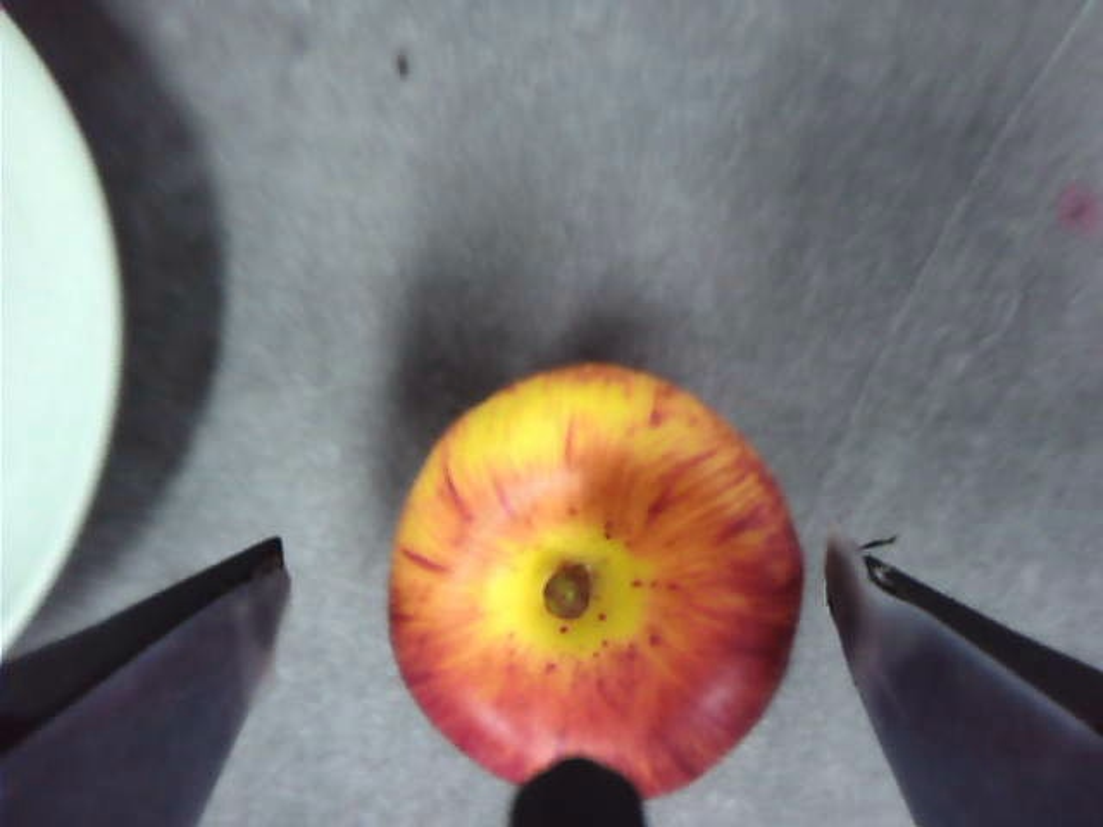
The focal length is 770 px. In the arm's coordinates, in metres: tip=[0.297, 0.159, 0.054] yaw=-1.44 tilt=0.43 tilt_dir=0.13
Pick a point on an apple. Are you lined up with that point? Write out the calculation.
Apple: at (597, 578)
Spot straight below the gripper: (564, 561)
Offset right in the image ≈ 0.005 m
Offset up in the image ≈ -0.001 m
Image right, in the arm's axes = (cos(yaw), sin(yaw)) = (cos(-1.44), sin(-1.44)) = (0.130, -0.991)
Image up, in the arm's axes = (-sin(yaw), cos(yaw)) = (0.991, 0.130)
Move = offset right * image right + offset up * image up = 0.005 * (0.130, -0.991) + (-0.001) * (0.991, 0.130) = (0.000, -0.005) m
Target = tip + move = (0.297, 0.159) + (0.000, -0.005) = (0.297, 0.154) m
Length of the move = sqrt(0.000^2 + (-0.005)^2) = 0.005 m
Lined up (within 0.02 m)? 0.005 < 0.02, so yes
